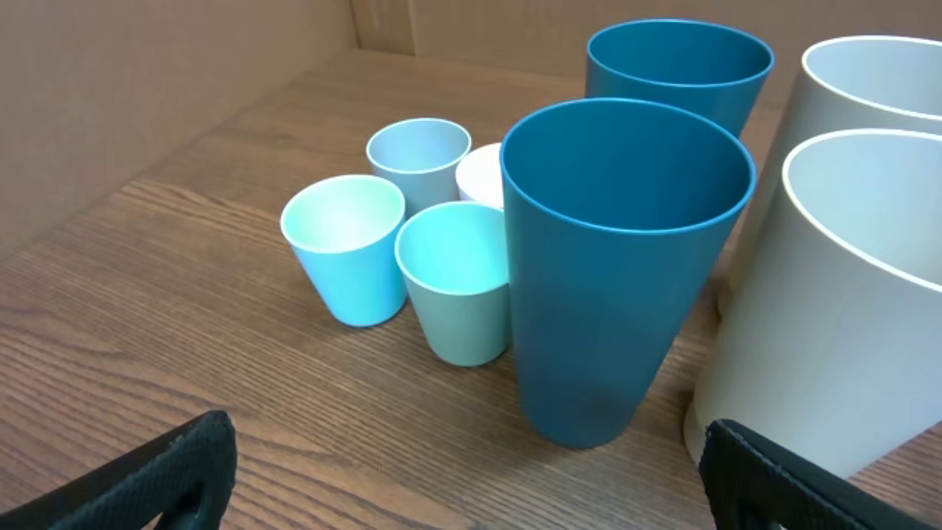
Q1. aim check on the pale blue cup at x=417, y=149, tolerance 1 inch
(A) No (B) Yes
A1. A

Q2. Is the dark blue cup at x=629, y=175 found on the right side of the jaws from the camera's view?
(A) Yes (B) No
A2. A

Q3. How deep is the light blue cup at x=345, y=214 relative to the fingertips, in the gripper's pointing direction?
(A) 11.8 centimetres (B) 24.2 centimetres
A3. B

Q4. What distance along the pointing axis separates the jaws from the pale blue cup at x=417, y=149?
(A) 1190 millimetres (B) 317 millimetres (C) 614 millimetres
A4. B

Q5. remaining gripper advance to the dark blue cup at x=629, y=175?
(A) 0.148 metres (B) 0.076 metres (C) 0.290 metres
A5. A

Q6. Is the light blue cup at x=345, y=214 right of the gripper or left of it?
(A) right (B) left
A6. B

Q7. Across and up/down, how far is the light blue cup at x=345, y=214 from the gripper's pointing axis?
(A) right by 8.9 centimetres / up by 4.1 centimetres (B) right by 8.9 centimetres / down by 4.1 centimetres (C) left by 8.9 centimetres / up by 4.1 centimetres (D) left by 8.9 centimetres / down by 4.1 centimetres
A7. D

